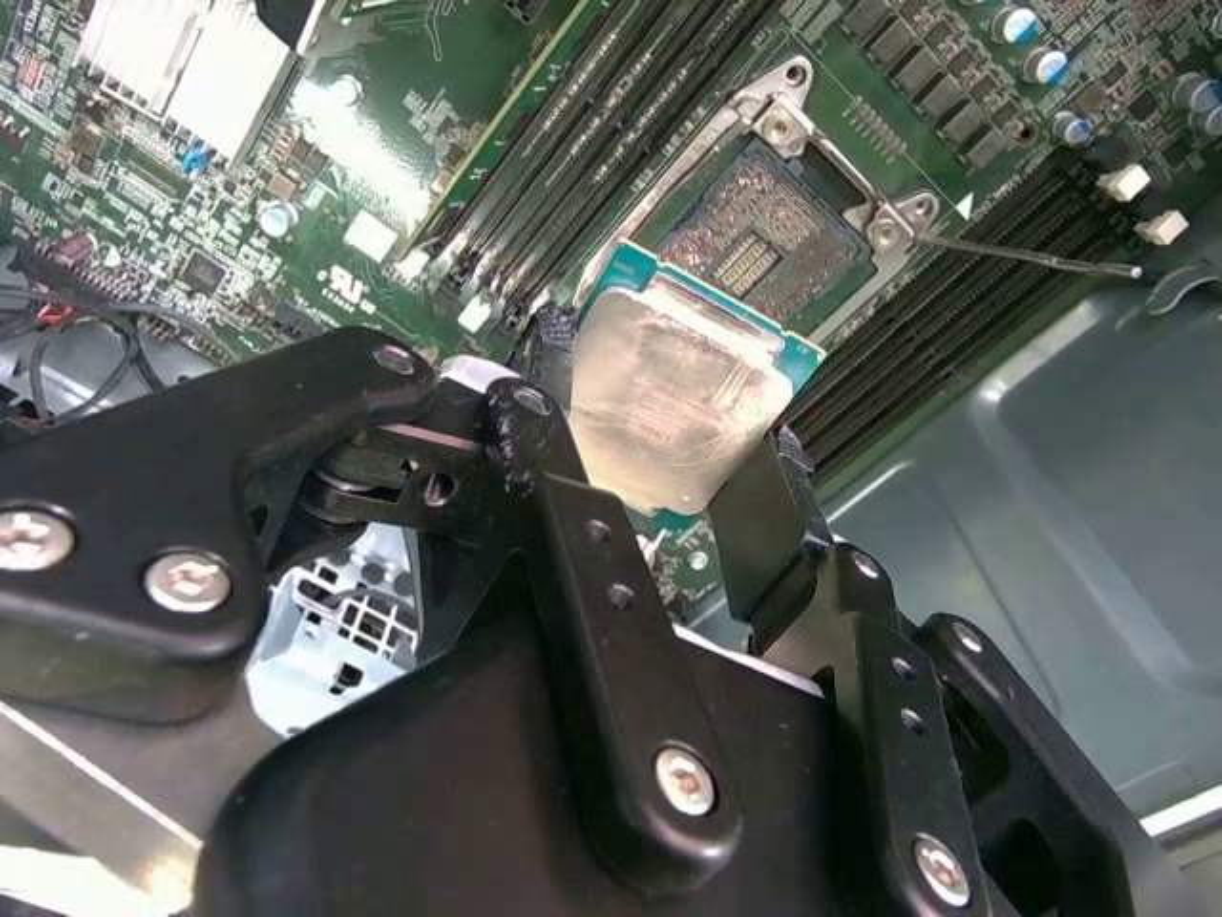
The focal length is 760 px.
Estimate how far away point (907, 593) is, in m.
0.24
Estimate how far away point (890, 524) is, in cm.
25.9
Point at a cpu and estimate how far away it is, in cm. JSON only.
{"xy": [676, 392], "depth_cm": 14.4}
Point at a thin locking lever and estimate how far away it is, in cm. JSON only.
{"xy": [1007, 253], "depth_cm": 22.9}
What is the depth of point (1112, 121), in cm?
21.0
